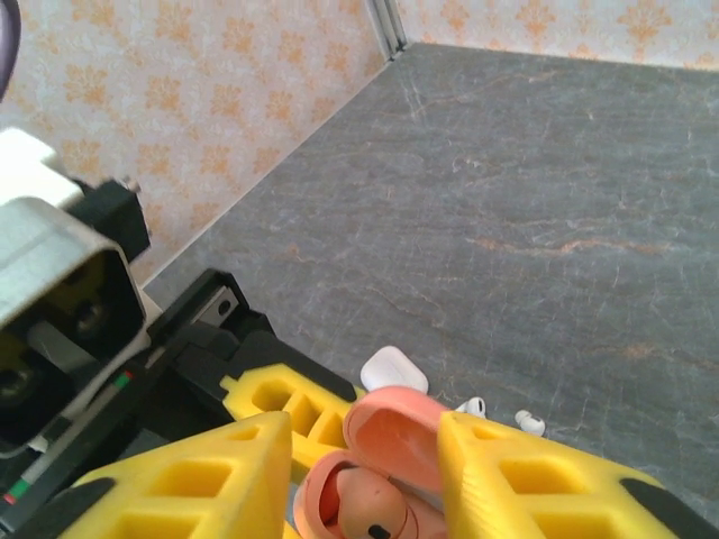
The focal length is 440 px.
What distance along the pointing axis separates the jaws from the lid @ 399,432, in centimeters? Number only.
0.8
